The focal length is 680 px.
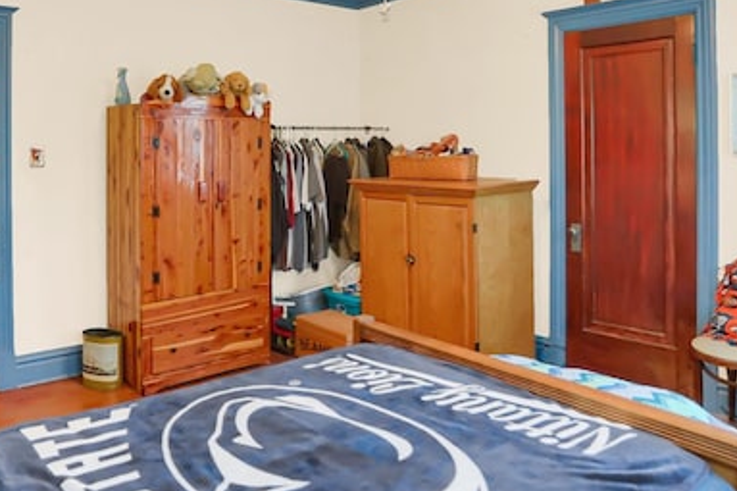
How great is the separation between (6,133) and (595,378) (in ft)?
10.9

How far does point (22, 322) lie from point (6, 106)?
127 centimetres

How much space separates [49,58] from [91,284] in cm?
141

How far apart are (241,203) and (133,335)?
104 centimetres

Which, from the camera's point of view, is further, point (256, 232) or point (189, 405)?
point (256, 232)

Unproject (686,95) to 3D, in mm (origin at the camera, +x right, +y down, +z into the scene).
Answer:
(1669, -802, 3684)

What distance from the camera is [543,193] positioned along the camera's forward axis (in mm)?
4333

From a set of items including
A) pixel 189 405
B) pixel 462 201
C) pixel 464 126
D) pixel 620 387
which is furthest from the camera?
pixel 464 126

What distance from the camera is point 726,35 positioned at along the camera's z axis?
11.6ft

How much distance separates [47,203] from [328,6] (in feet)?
8.62

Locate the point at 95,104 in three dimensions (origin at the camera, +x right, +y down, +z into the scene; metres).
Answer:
(-1.71, -0.87, 4.06)

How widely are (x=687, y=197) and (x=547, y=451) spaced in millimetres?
2534

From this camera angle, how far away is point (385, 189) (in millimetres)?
4297

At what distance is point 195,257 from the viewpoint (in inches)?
163

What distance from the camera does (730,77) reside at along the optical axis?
353 centimetres

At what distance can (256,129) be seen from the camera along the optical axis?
436 cm

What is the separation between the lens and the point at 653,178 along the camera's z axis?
3860 millimetres

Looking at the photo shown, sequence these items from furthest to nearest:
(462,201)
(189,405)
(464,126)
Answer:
(464,126) → (462,201) → (189,405)

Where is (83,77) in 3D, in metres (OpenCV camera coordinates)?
(-1.76, -1.03, 4.00)

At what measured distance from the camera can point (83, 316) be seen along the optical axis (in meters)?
4.19

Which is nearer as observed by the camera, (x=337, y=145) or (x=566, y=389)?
(x=566, y=389)

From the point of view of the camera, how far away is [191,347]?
4145 millimetres

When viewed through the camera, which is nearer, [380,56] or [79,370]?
[79,370]
